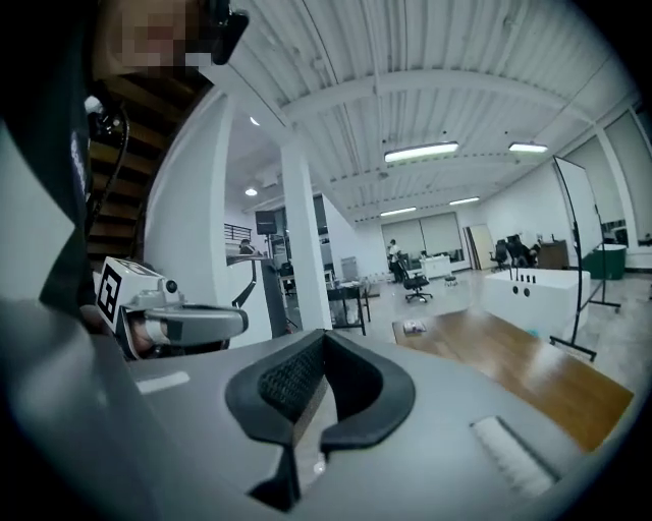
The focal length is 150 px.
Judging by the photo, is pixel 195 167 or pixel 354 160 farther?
pixel 354 160

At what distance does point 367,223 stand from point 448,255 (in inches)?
125.74

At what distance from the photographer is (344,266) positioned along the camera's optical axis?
5.89 metres

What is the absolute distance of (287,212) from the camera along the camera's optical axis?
4.989ft

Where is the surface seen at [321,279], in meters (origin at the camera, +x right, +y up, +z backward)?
(-0.050, -0.259, -1.501)

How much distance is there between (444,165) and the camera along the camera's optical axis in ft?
7.87

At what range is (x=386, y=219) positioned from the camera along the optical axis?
5.33m

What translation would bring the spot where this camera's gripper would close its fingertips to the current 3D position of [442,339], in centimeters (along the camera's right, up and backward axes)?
(55.4, -35.4, -46.1)

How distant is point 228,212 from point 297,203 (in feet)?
24.26

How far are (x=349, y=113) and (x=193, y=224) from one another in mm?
1967

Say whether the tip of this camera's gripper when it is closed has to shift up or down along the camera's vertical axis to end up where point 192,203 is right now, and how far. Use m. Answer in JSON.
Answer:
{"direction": "up", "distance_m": 0.378}

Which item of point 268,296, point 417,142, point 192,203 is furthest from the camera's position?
point 417,142

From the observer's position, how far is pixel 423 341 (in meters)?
0.60

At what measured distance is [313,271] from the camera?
1.41 m

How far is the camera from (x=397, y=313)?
8.900 feet

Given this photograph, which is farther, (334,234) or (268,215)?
(334,234)

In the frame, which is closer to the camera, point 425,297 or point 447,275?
point 425,297

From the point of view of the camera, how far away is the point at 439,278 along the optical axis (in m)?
4.70

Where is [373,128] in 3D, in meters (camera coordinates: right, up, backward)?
(0.638, 1.697, -1.713)

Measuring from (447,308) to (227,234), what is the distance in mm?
8415

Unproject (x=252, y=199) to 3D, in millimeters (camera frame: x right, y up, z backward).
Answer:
(-3643, 2613, -6908)

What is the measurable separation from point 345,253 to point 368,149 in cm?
408.3

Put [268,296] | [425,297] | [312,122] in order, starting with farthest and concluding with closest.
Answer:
[425,297] → [312,122] → [268,296]

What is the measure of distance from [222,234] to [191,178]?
0.57 meters

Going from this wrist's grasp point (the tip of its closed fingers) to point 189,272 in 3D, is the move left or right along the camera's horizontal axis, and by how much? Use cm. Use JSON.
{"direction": "left", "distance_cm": 83.4}

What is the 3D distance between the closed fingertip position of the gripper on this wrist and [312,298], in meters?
1.36

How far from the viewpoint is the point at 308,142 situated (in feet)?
6.02
